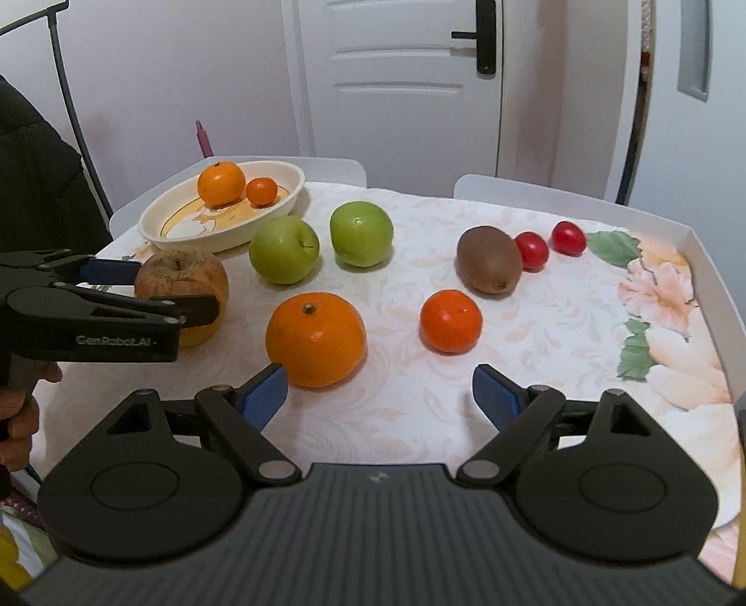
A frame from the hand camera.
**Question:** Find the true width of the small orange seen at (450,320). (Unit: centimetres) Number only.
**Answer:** 3.9

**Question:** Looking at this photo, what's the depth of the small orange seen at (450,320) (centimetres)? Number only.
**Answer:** 20.0

